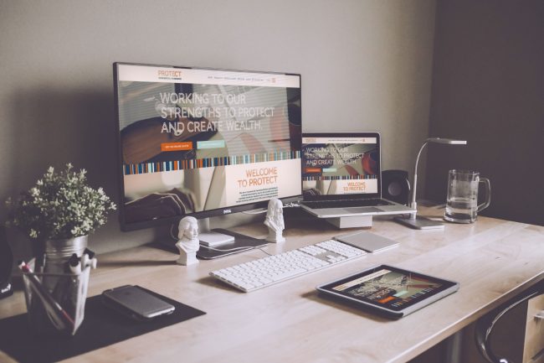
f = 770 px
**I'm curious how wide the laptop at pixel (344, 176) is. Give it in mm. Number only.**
306

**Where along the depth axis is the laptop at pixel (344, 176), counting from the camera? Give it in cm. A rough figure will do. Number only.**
228

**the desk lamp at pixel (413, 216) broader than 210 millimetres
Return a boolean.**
False

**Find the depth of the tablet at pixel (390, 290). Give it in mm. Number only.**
1660

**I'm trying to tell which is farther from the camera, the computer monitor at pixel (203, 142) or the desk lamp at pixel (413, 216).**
desk lamp

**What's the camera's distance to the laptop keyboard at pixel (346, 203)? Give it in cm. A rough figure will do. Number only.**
226

